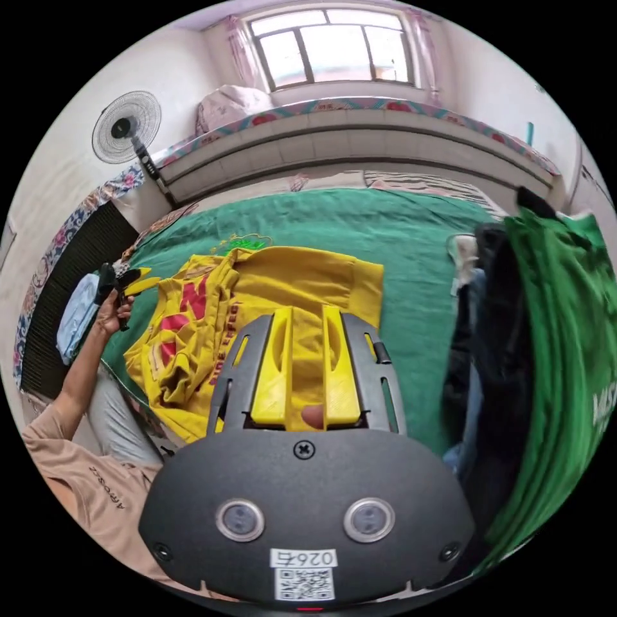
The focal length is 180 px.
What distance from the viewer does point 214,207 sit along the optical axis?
929 millimetres

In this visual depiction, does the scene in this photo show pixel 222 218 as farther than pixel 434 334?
Yes

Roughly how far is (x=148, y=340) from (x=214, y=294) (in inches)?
12.44

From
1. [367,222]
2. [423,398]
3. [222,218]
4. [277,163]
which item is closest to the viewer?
[423,398]

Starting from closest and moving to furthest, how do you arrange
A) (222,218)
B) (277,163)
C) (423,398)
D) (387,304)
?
(423,398)
(387,304)
(222,218)
(277,163)

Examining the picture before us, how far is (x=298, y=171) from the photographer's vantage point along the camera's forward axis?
52.95 inches

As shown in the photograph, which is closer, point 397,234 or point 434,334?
point 434,334

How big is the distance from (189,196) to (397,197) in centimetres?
216.0

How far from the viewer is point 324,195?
666mm

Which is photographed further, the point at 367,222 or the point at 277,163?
the point at 277,163

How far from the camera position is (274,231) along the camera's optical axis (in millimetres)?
632

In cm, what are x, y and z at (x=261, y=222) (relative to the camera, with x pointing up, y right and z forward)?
(36.7, -20.0, 67.5)

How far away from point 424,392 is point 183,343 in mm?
607

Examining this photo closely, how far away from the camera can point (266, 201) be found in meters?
0.74

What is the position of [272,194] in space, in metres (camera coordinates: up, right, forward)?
(0.622, -0.200, 0.828)

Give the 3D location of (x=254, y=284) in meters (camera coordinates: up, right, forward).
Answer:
(0.079, -0.154, 0.484)

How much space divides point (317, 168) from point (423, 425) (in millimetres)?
1833

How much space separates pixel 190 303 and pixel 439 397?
0.71 meters

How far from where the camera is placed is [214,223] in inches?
30.41

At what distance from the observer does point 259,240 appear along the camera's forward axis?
0.62 metres

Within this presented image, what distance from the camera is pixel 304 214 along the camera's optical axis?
0.64 m

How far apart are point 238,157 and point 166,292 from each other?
4.911 ft

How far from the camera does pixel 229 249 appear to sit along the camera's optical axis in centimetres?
64.2
